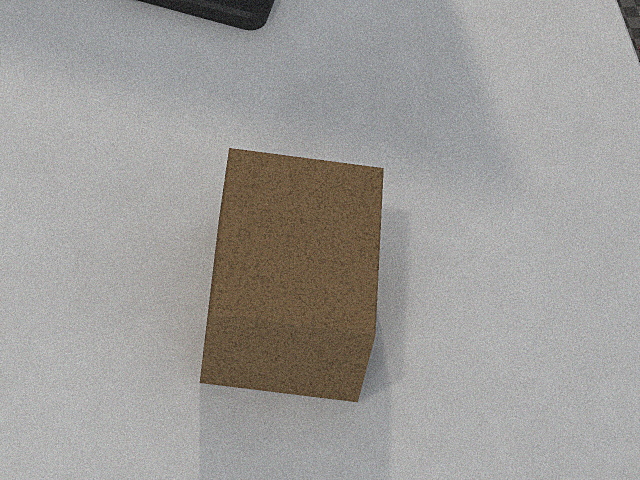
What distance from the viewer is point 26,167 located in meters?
0.832

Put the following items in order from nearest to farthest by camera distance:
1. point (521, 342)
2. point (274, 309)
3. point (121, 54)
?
point (274, 309) → point (521, 342) → point (121, 54)

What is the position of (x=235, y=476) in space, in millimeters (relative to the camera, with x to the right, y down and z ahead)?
(-33, 93, 750)

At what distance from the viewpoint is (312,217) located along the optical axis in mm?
772

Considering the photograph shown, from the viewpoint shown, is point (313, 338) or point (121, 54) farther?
point (121, 54)

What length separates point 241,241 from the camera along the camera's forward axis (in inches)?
29.92

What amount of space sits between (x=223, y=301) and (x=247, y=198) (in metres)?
0.053

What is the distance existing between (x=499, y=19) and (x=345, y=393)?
0.796 feet

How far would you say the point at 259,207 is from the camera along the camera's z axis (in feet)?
2.533

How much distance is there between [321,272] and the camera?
2.479 ft

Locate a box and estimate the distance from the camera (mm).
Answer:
(294,276), 753 mm

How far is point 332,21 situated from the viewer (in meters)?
0.913

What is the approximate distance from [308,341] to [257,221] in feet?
0.182

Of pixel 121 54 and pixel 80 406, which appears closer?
pixel 80 406

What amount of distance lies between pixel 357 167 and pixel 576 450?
147mm

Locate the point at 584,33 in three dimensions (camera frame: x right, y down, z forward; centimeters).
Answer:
(12.9, -10.1, 93.0)

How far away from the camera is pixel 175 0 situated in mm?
895

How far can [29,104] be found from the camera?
85.5 centimetres
